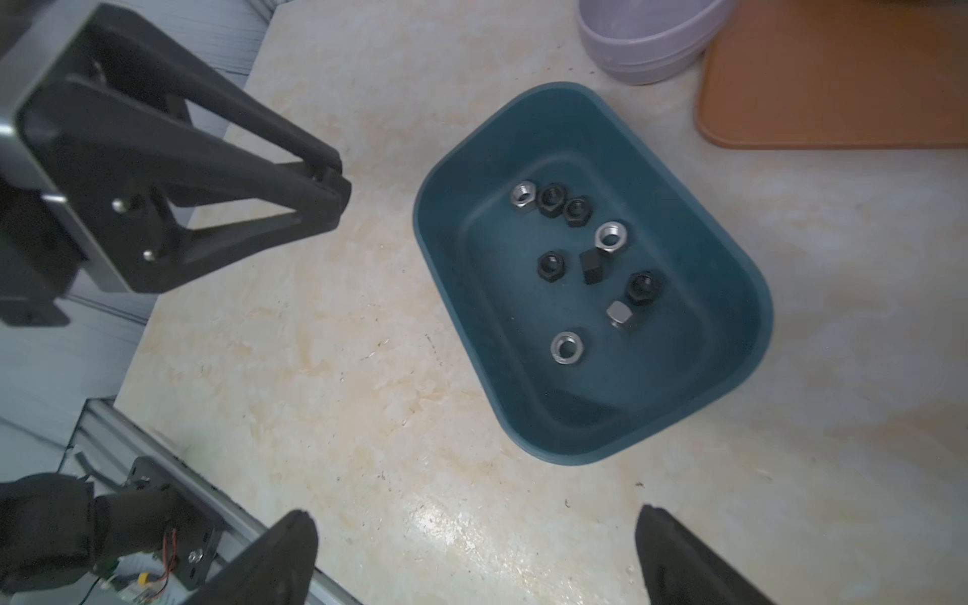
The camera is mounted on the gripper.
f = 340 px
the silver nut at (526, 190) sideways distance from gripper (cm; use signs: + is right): 4.2
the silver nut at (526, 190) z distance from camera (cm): 31.1
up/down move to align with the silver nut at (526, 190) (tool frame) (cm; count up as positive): 5.0
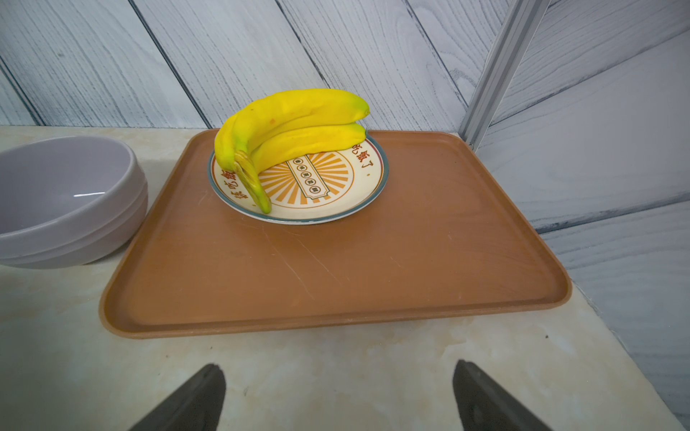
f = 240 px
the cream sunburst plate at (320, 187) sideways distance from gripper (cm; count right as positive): -2.5
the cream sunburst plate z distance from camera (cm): 27.0
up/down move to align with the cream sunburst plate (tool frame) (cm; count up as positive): 0.6
